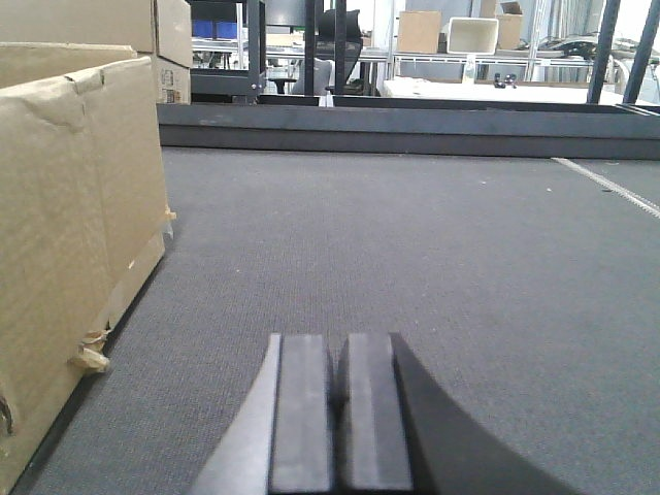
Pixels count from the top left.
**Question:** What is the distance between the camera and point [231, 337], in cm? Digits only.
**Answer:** 40.1

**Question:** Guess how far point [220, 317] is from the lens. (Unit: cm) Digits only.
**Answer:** 42.7

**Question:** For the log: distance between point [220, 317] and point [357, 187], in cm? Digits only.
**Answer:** 38.8

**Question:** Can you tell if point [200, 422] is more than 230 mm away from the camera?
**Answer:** Yes.

